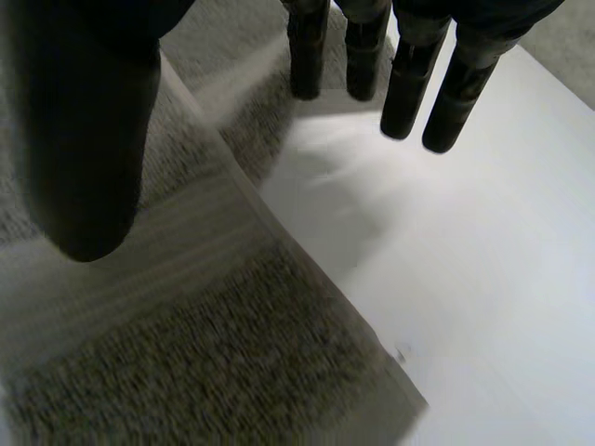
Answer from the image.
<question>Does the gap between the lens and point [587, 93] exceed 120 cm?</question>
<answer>No</answer>
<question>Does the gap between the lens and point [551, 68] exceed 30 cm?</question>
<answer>Yes</answer>
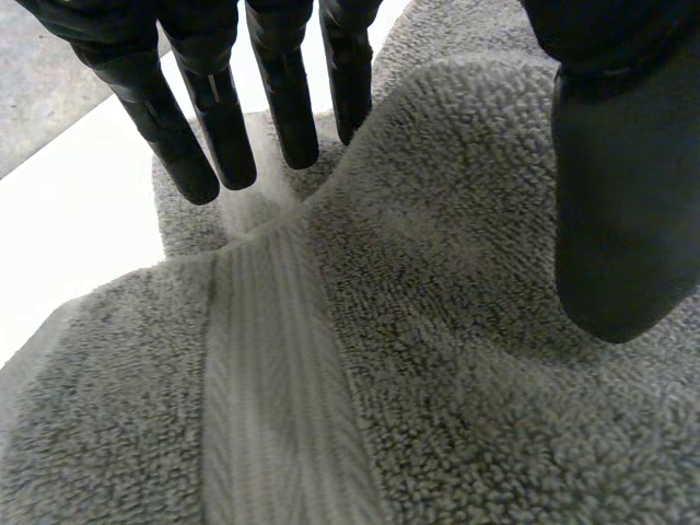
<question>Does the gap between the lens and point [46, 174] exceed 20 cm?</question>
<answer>Yes</answer>
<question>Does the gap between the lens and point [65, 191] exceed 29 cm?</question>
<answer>Yes</answer>
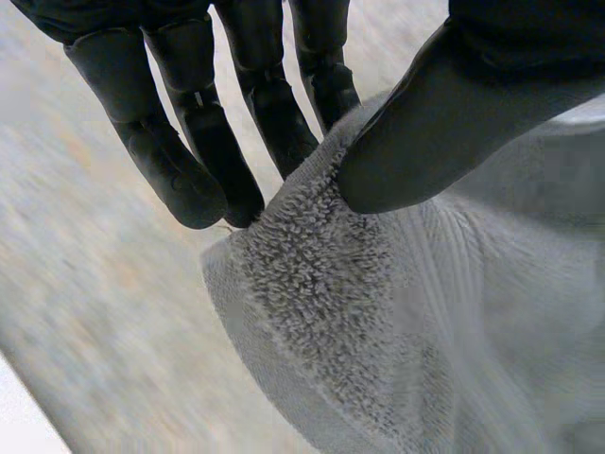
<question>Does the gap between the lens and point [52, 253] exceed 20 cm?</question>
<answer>Yes</answer>
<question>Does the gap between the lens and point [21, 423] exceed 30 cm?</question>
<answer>Yes</answer>
